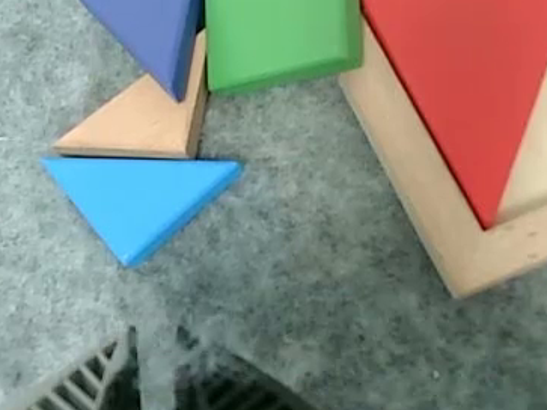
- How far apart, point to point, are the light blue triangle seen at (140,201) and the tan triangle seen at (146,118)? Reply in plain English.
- Around 2.1 centimetres.
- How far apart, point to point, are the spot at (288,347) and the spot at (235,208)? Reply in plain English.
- Around 3.4 centimetres.
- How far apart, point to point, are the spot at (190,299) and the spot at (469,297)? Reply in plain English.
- Around 6.1 centimetres.
